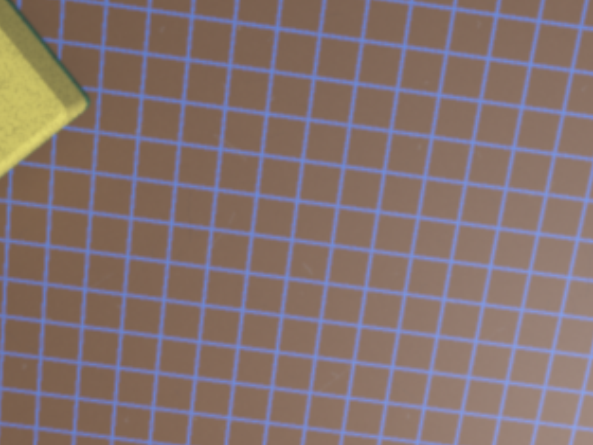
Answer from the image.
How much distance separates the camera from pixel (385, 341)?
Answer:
37.5 cm.
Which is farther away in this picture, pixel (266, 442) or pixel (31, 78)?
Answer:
Pixel (266, 442).
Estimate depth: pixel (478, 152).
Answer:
35.7 cm.
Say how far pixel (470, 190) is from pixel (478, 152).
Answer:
1.4 cm.
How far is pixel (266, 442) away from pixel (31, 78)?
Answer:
16.6 cm.
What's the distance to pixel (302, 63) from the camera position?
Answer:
35.2 cm.
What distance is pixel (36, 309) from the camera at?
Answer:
37.6 cm.
